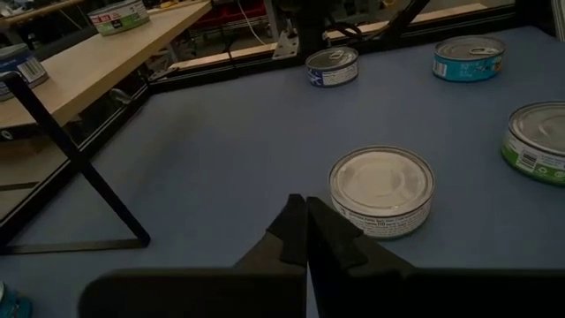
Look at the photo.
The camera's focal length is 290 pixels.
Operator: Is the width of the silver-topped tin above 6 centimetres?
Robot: Yes
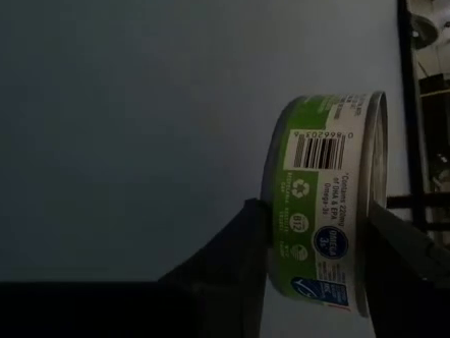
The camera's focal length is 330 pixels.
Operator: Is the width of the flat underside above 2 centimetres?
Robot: Yes
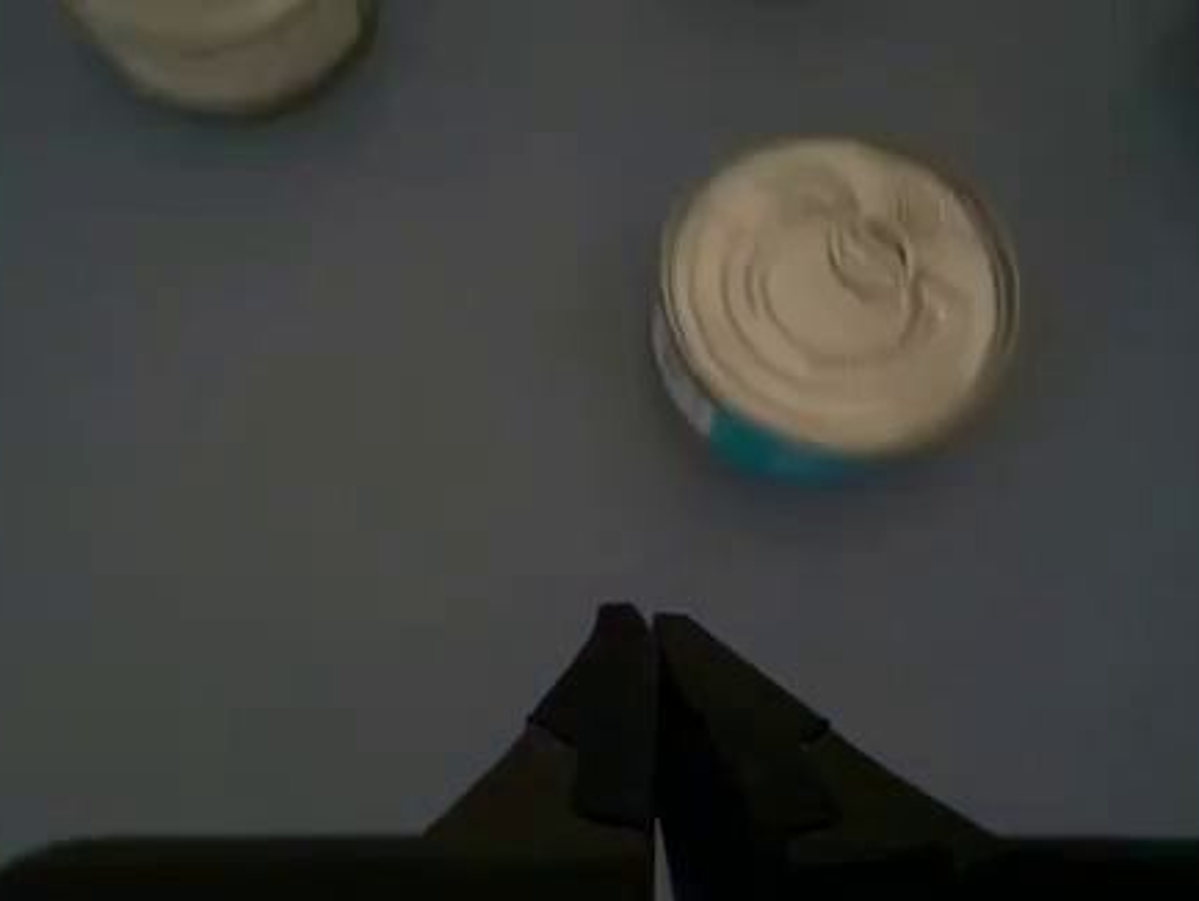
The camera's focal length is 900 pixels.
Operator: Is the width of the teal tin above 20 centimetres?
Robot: No
